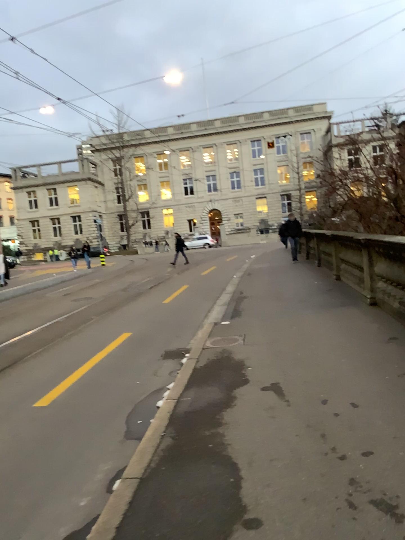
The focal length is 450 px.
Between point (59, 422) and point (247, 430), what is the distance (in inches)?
73.4

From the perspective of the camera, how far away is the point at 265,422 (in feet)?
11.0

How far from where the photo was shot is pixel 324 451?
2.81 metres

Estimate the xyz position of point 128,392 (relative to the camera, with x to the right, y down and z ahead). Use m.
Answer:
(-0.75, 1.32, 4.59)

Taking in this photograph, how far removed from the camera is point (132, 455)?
3061 mm

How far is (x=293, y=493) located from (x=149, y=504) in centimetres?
80

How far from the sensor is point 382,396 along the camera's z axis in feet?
11.6

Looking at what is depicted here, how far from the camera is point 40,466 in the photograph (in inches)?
131

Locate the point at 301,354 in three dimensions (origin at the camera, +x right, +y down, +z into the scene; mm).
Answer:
(1091, 984, 4867)

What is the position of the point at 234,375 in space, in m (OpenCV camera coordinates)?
(0.33, 1.12, 4.51)

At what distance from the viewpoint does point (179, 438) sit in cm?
330

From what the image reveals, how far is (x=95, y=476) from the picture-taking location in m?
3.09

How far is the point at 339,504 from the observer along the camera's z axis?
7.54 feet

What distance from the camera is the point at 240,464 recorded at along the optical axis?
9.26 feet
